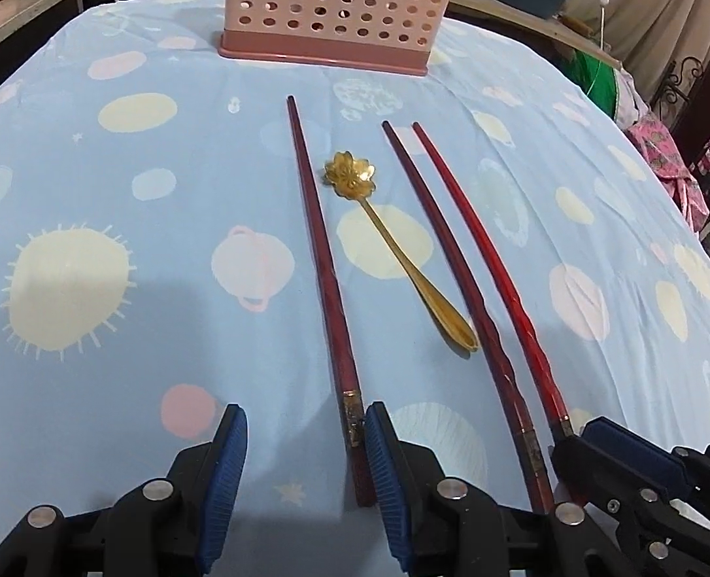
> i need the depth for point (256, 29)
26.2 cm
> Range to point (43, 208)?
15.6 cm
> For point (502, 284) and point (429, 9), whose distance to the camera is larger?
point (429, 9)
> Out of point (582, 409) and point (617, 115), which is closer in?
point (582, 409)
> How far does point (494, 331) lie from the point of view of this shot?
16.8 cm
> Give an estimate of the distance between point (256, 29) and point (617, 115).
99.9 cm
